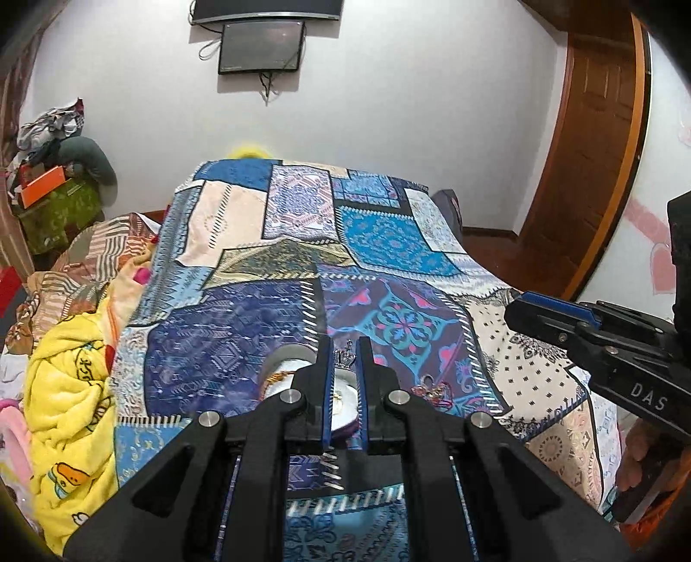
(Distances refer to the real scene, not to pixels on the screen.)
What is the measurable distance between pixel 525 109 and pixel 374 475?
2217 mm

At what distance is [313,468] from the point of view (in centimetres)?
17.9

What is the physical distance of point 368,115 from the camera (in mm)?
1252

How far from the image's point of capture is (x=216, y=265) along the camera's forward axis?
430mm

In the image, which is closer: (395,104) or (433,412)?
(433,412)

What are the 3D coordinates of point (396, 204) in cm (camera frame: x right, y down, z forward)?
(14.3, -21.5, 73.5)

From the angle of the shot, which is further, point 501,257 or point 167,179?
point 501,257

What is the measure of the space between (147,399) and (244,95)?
1.38 m

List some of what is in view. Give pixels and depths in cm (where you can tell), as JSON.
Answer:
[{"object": "dark screen", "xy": [261, 47]}, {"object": "brown door", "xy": [595, 151]}, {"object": "yellow blanket", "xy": [64, 410]}, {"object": "white round dish", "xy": [345, 407]}, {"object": "tiny silver crown charm", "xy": [346, 359], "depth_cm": 27.6}]

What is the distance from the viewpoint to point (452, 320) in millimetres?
335

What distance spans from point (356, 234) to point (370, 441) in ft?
1.88

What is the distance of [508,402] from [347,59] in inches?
59.28

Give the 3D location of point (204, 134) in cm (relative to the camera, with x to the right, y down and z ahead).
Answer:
(-75.4, -76.1, 110.3)

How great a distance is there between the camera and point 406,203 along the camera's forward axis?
2.458ft

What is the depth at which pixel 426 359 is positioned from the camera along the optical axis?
0.29 m

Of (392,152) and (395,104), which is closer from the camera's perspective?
(395,104)

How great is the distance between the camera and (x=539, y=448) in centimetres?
18.5

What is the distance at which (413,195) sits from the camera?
786 mm
